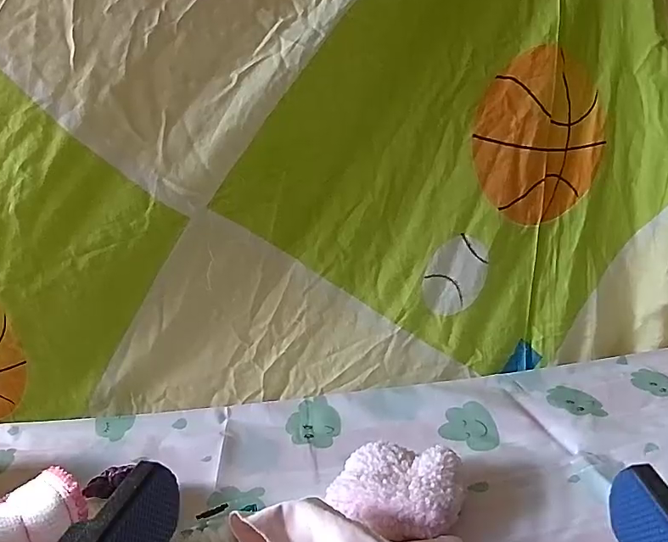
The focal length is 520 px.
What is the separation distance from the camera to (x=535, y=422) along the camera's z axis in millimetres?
364

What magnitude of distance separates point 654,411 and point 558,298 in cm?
14.5

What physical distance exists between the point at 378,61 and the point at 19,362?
40.2 cm

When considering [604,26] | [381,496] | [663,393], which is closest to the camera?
[381,496]

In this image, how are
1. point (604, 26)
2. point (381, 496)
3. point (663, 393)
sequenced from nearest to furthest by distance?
point (381, 496)
point (663, 393)
point (604, 26)

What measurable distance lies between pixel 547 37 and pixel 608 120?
0.317 ft

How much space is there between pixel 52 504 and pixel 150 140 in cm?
27.8

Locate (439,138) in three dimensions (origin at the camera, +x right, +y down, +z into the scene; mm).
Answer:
(87, -113, 427)

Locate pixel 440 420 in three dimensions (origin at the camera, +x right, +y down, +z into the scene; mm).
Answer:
(82, 116, 389)

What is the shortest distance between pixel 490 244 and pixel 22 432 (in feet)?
1.516

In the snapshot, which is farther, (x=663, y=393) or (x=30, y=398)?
(x=30, y=398)

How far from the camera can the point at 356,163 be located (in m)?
0.423

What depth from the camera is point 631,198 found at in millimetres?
440

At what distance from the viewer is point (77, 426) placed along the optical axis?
420 mm

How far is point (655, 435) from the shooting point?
12.32 inches

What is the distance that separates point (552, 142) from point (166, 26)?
33.9cm

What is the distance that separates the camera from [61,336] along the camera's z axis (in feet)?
1.336

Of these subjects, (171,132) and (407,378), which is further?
(407,378)

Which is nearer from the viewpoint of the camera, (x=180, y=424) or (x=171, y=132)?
(x=171, y=132)

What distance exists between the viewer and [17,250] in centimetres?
37.3

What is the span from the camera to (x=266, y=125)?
39.1cm

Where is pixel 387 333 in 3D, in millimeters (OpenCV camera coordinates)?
(46, 55, 451)

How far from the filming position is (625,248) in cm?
45.2
